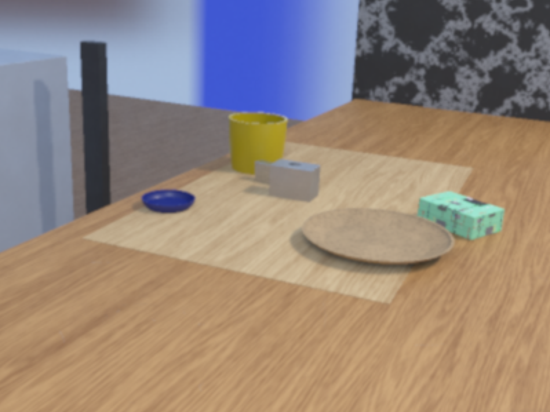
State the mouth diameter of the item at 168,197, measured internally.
0.070 meters

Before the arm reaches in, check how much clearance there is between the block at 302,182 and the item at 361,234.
0.081 meters

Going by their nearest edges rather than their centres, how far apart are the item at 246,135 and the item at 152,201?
0.162 meters

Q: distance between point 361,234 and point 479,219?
0.149 meters

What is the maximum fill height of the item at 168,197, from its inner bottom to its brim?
0.010 meters

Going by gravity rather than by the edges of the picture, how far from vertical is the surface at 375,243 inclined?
90 degrees

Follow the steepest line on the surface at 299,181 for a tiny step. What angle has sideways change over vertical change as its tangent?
0 degrees

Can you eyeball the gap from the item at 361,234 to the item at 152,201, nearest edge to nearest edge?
0.162 meters

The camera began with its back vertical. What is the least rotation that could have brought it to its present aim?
18 degrees

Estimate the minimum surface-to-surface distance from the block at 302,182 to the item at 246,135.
0.069 meters

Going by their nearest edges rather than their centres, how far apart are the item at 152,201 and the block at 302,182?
0.116 meters

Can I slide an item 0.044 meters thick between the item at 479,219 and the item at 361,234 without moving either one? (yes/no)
no

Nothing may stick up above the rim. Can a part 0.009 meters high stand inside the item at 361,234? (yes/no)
yes

